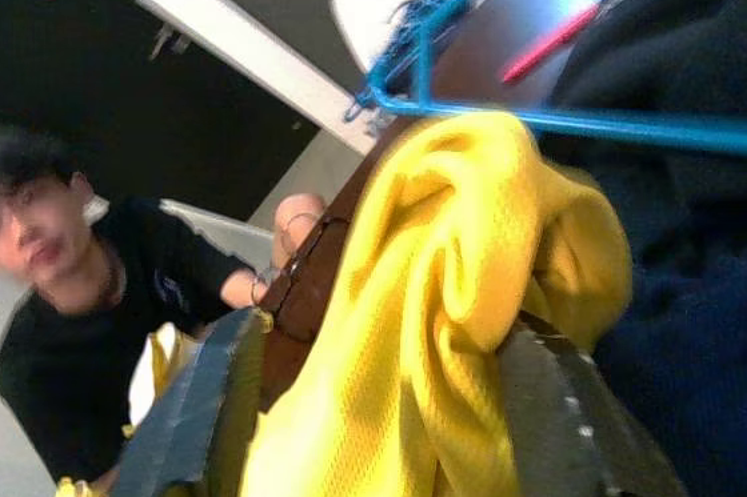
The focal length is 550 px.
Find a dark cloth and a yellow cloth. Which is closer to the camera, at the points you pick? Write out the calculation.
Dark cloth: at (64, 367), depth ≈ 89.8 cm
Yellow cloth: at (379, 471), depth ≈ 11.6 cm
Compare the depths: 11.6 < 89.8
Closer: yellow cloth
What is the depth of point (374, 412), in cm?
11.8
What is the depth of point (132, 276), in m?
0.93
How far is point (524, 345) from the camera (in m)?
0.09
